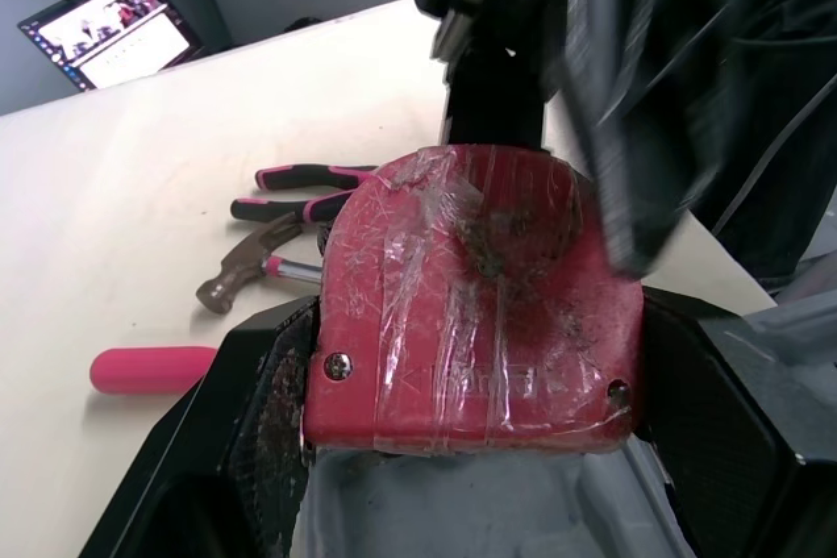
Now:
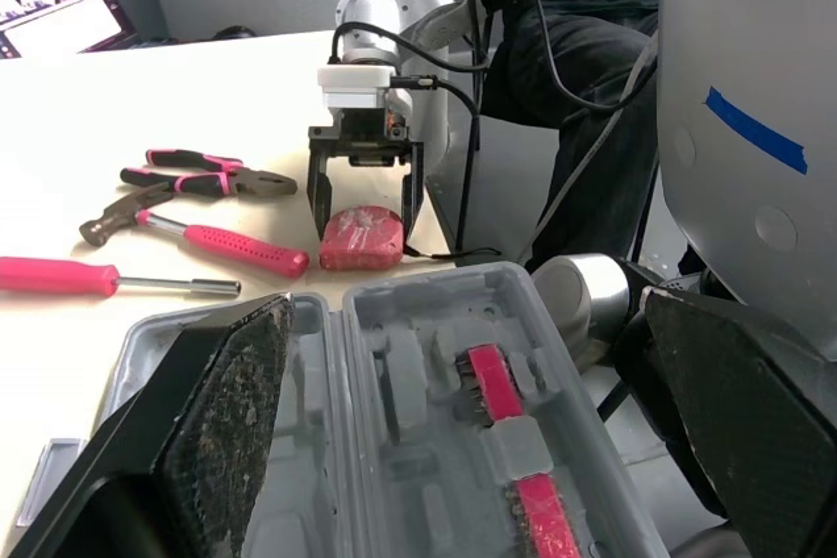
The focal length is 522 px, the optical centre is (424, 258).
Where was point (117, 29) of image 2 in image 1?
[185, 45]
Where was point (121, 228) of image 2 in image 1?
[247, 284]
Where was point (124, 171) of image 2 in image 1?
[235, 205]
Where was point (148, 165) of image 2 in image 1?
[260, 191]
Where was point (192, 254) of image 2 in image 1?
hidden
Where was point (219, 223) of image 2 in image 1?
hidden
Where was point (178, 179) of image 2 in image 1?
[306, 206]
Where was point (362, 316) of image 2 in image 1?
hidden
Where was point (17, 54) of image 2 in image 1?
[93, 86]
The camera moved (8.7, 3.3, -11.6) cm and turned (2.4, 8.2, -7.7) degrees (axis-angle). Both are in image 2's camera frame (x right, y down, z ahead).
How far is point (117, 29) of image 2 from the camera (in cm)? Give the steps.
Same point in image 1: (185, 45)
Lens distortion: small
Corrected for the turn = (185, 45) rotated by (-2.4, -8.2, 7.7) degrees = (126, 18)
Disparity in y = 18 - 29 = -11 px
Pixels from centre = 18 - 258 = -240 px
Depth = (focal length * move down - pixels from centre * move ahead) / disparity = (522 * 3.3 - (-240) * (-11.6)) / (-11) = (1722.6 - 2784) / (-11) = -1061.4 / (-11) = 96.5 cm
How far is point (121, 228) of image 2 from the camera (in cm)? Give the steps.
Same point in image 1: (247, 284)
Lens distortion: small
Corrected for the turn = (247, 284) rotated by (-2.4, -8.2, 7.7) degrees = (155, 277)
Disparity in y = 277 - 228 = 49 px
Pixels from centre = 277 - 258 = 19 px
Depth = (focal length * move down - pixels from centre * move ahead) / disparity = (522 * 3.3 - 19 * (-11.6)) / 49 = (1722.6 - (-220.4)) / 49 = 1943 / 49 = 39.7 cm
